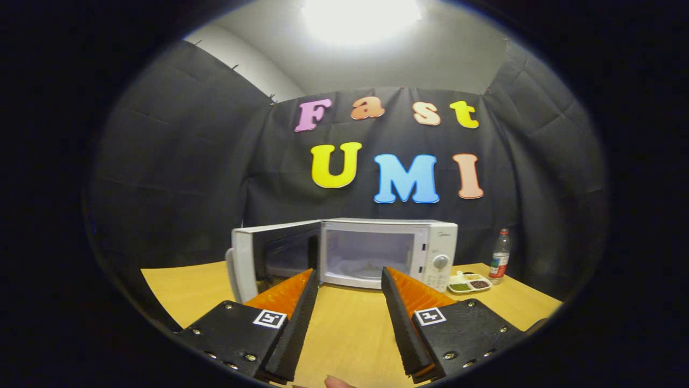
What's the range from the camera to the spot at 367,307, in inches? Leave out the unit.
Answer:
13.9
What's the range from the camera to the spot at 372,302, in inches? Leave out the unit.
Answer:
15.0
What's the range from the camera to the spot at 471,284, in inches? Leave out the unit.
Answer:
15.2
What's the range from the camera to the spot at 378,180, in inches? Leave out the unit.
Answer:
36.1
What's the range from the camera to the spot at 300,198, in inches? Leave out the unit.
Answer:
39.0
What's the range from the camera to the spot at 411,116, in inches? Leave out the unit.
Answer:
37.8
